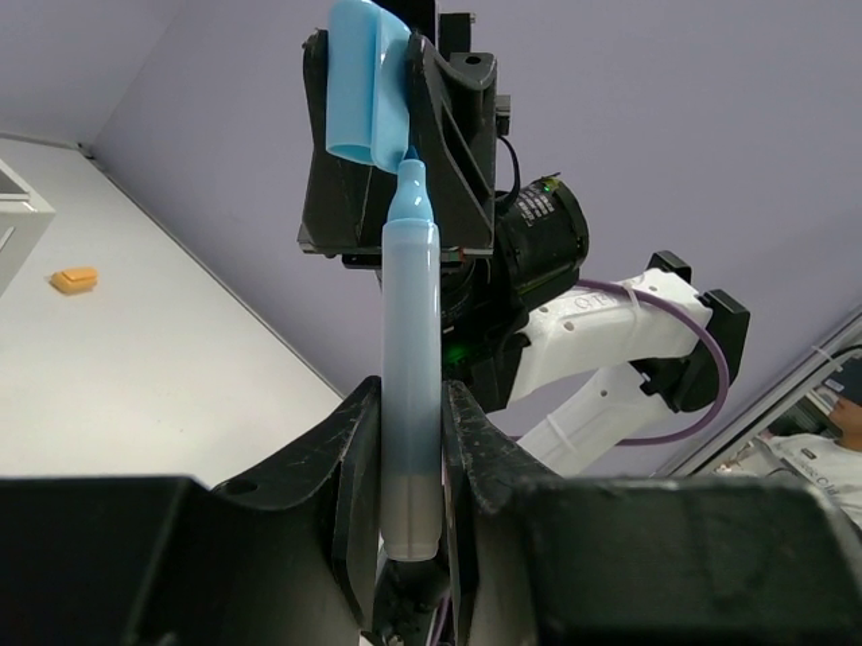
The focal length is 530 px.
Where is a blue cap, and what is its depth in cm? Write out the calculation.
Location: (364, 81)
Edges: (328, 86), (404, 87)
Span in pixels = √((404 − 328)² + (87 − 86)²) = 76 px
True span ≈ 2.0 cm
Distance = focal length × true span ÷ span in pixels = 530 × 2.0 ÷ 76 = 13.9 cm
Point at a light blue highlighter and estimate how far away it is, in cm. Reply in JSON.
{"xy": [408, 310], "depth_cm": 12.4}
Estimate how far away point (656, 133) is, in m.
0.690
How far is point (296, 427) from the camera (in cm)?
64.7
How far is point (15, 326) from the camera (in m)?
0.456
